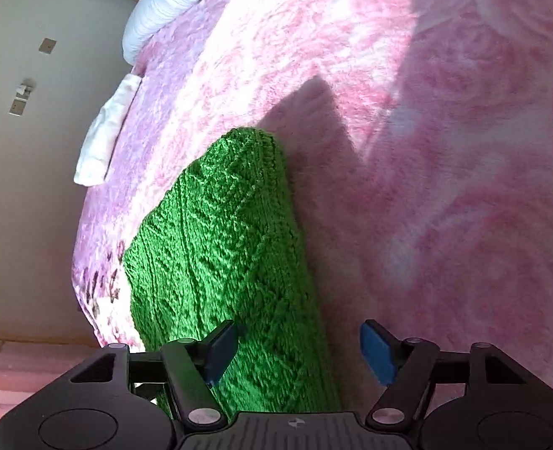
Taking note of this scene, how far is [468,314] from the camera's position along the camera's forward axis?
0.421ft

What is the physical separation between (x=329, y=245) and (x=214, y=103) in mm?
269

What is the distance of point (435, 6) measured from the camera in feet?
0.532

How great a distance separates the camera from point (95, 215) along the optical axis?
783 millimetres

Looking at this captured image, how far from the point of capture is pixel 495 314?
0.387ft

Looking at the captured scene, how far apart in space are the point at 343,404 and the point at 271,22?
0.385 metres

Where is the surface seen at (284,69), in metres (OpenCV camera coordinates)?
(0.006, -0.150, 0.275)

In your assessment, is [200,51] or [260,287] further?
[200,51]

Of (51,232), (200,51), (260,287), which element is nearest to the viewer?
(260,287)

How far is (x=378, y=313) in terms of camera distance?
166 millimetres

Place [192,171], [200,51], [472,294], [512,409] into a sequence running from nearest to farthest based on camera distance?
[512,409], [472,294], [192,171], [200,51]

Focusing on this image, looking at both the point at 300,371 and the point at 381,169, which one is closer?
the point at 300,371

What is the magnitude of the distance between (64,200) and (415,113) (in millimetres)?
1705

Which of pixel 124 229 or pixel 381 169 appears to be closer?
pixel 381 169

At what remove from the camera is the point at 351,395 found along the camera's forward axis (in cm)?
16.5

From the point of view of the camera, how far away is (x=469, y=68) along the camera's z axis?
14.4 cm

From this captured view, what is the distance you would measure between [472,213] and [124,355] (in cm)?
16.2

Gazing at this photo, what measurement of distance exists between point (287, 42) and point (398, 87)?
0.155 m

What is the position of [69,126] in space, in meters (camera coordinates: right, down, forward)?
(-1.113, -0.550, 1.346)

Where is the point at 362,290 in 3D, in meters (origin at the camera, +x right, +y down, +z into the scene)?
(0.051, 0.038, 0.177)

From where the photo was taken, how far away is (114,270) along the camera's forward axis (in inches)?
21.20

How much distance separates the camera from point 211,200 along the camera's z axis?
0.681ft

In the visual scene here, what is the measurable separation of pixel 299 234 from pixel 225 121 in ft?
0.657
